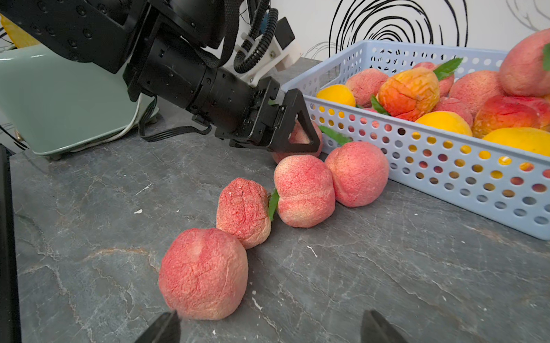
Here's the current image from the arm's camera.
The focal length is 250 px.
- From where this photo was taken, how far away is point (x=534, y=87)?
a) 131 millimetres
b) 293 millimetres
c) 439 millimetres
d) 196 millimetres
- b) 293 millimetres
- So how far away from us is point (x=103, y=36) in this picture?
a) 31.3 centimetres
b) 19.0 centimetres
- b) 19.0 centimetres
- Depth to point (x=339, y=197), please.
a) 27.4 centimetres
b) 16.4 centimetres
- a) 27.4 centimetres
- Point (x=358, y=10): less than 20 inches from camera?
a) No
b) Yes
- a) No
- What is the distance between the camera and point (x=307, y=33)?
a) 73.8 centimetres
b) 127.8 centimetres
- a) 73.8 centimetres
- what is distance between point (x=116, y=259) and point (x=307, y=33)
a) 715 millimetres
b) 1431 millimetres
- a) 715 millimetres
